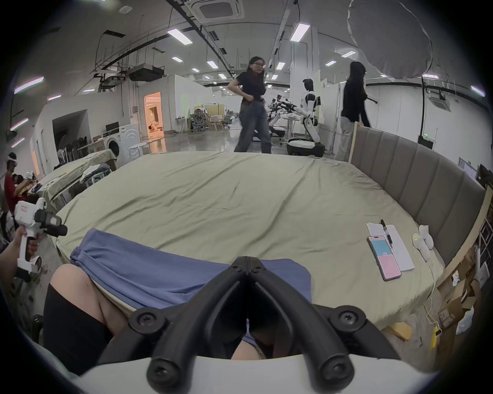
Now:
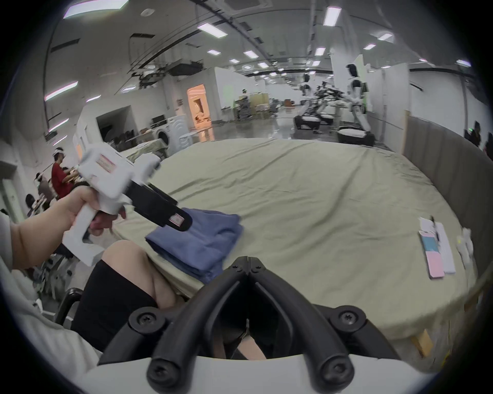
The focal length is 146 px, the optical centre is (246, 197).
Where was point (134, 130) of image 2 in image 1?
[87, 137]
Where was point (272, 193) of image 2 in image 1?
[210, 211]
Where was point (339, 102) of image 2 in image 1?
[291, 115]
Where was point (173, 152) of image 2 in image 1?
[121, 164]
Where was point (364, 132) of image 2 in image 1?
[314, 143]
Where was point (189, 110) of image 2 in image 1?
[144, 118]
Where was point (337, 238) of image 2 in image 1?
[275, 255]
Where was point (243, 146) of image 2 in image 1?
[189, 159]
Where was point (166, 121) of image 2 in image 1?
[118, 130]
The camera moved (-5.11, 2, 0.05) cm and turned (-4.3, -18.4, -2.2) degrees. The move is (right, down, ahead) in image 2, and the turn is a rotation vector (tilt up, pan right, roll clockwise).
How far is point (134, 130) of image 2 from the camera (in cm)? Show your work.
Same point in image 1: (87, 137)
Lens distortion: too large to triangulate
Depth ≈ 524.6 cm
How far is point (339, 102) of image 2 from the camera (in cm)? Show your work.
Same point in image 1: (291, 115)
Lens distortion: too large to triangulate
Depth ≈ 271.3 cm
